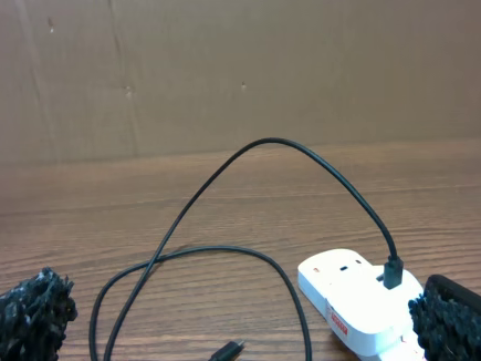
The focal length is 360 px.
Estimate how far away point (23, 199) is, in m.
0.519
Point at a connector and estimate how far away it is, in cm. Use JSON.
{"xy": [393, 266], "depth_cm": 25.4}
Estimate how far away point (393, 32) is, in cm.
55.1
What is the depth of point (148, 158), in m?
0.617
